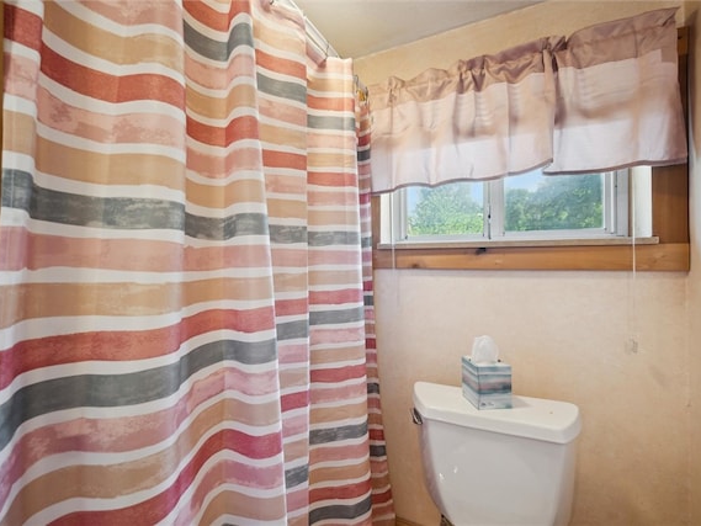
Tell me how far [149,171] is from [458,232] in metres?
1.12

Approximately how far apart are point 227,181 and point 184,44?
0.25m

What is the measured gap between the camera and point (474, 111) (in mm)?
1082

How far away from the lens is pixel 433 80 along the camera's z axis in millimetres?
1138

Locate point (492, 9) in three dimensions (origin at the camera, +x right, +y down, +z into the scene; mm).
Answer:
(494, -891, 1129)

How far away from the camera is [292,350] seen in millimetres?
801

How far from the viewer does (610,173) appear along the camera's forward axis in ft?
3.64

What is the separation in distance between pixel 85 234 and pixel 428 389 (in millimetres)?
1011

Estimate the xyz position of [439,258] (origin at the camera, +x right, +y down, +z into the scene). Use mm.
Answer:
(334, -19, 1216)

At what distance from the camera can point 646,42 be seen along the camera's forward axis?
36.0 inches

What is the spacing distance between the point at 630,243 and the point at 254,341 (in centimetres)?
111

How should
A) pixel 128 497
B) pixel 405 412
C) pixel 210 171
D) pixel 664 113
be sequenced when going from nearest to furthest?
1. pixel 128 497
2. pixel 210 171
3. pixel 664 113
4. pixel 405 412

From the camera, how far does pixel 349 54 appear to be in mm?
1372

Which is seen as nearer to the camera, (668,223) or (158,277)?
(158,277)

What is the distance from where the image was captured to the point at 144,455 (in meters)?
0.46

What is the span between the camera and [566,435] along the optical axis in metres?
0.83

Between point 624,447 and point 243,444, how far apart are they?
113cm

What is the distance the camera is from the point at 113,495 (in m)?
0.44

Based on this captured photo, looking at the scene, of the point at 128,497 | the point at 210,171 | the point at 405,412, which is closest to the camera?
the point at 128,497

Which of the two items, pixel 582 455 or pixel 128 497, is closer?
pixel 128 497

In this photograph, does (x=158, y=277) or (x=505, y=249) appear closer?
(x=158, y=277)

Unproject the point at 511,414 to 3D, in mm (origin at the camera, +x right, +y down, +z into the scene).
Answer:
(444, 420, 895)

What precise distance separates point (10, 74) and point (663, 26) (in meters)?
1.43
